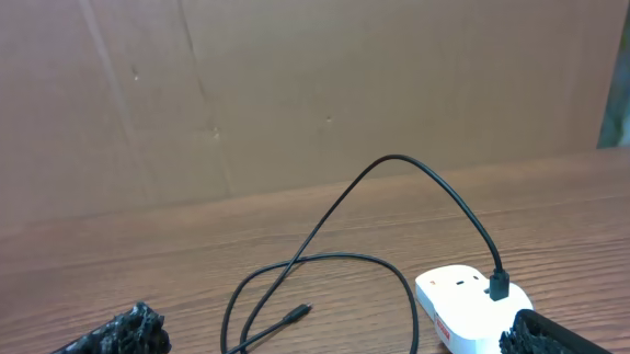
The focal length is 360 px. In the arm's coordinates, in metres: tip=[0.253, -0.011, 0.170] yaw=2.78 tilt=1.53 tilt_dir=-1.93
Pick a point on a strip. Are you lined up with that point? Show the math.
Strip: at (469, 318)
Spot straight below the gripper: below the picture
Offset right in the picture: about 0.078 m
Offset up in the picture: about 0.121 m
Picture right, in the arm's axes = (cos(yaw), sin(yaw)) = (cos(2.78), sin(2.78)) = (-0.935, 0.354)
Picture up, in the arm's axes = (-sin(yaw), cos(yaw)) = (-0.354, -0.935)
Move = offset right * picture right + offset up * picture up = 0.078 * (-0.935, 0.354) + 0.121 * (-0.354, -0.935) = (-0.116, -0.086) m
Goal = tip + move = (0.253, -0.011) + (-0.116, -0.086) = (0.137, -0.097) m
Distance to move = sqrt((-0.116)^2 + (-0.086)^2) = 0.144 m
Lined up (within 0.02 m)? 0.144 >= 0.02, so no
